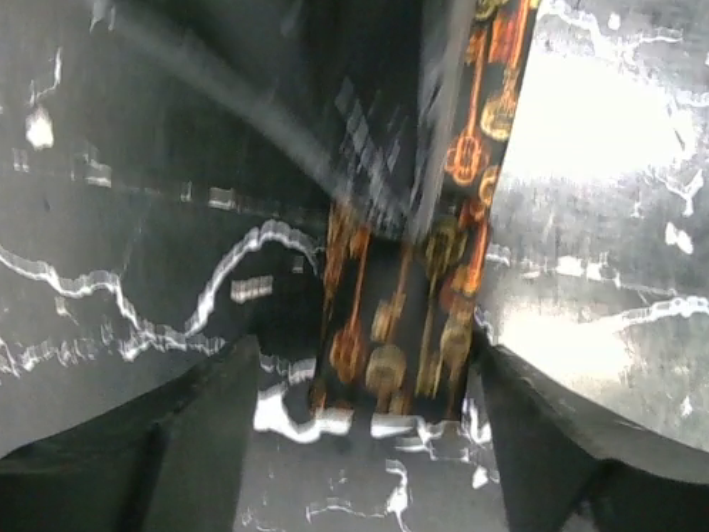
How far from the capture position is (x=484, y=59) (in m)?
0.12

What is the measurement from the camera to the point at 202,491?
100 mm

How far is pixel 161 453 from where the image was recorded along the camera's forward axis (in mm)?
81

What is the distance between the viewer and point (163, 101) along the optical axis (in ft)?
0.46

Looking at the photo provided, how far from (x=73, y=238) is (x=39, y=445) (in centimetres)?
8.3

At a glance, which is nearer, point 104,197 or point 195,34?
point 195,34

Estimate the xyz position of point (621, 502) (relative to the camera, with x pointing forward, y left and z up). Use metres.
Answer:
(0.067, -0.033, -0.030)

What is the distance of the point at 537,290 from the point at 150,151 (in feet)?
0.35

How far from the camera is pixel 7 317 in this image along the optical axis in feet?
0.51

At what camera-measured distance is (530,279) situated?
147 millimetres

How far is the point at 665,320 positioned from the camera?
0.485 feet

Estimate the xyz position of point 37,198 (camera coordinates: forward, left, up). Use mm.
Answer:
(146, 81, 17)

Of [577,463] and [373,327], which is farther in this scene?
[373,327]

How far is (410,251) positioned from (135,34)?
0.273 ft

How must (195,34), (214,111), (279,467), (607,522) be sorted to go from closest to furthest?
(607,522), (195,34), (214,111), (279,467)

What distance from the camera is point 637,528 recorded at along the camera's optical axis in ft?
0.20

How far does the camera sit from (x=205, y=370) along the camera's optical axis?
0.383ft

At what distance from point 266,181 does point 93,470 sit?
91mm

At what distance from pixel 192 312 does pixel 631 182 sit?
0.395 ft

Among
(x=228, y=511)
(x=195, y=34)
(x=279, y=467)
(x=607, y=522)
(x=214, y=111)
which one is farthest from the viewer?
(x=279, y=467)

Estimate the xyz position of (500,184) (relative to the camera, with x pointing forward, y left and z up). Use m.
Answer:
(0.141, -0.037, 0.021)

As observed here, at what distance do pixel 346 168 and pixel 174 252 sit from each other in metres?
0.06

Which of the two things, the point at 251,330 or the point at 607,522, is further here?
the point at 251,330
